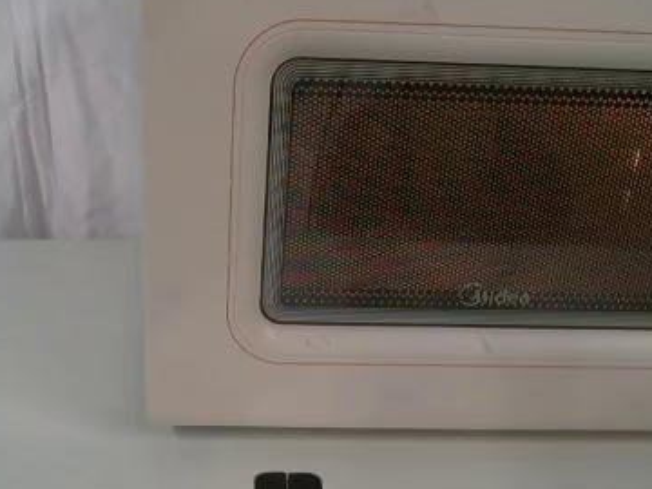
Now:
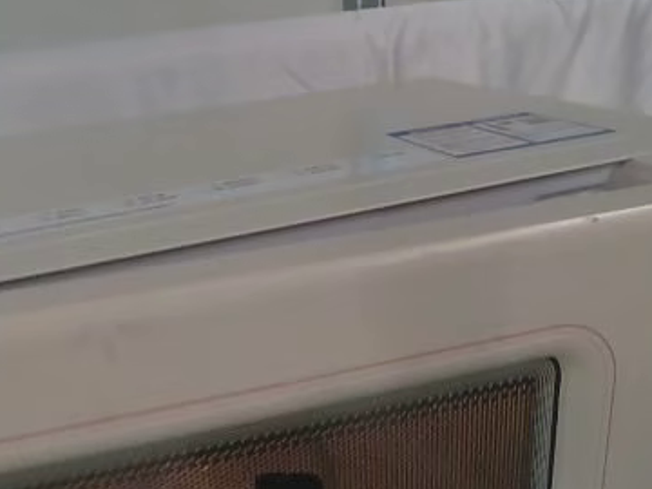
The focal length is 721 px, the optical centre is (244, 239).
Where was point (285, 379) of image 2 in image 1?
[564, 31]
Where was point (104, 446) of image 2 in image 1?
[418, 52]
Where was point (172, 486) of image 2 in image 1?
[453, 110]
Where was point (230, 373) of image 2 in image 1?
[525, 14]
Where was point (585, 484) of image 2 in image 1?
out of view
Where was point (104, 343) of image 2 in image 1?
out of view
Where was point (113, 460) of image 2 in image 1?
[417, 73]
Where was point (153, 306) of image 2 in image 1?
out of view
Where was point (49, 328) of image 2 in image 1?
out of view
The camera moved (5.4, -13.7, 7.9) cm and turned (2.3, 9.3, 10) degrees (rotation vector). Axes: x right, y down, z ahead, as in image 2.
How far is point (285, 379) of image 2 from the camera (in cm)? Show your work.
Match in image 1: (564, 31)
Lens distortion: small
Corrected for the turn = (564, 31) rotated by (-2.3, -9.3, -10) degrees = (395, 33)
Parallax in y = 33 - 379 = -346 px
Pixels from centre = 33 - 239 = -206 px
Depth = (focal length · move down - pixels from centre · move ahead) / parallax = (721 · (-13.7) - (-206) · 7.9) / (-346) = (-9877.7 - (-1627.4)) / (-346) = -8250.3 / (-346) = 23.8 cm
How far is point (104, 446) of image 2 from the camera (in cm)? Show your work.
Match in image 1: (418, 52)
Lens distortion: small
Corrected for the turn = (418, 52) rotated by (-2.3, -9.3, -10) degrees = (266, 70)
Parallax in y = 70 - 446 = -376 px
Pixels from centre = 70 - 239 = -169 px
Depth = (focal length · move down - pixels from centre · move ahead) / parallax = (721 · (-13.7) - (-169) · 7.9) / (-376) = (-9877.7 - (-1335.1)) / (-376) = -8542.6 / (-376) = 22.7 cm
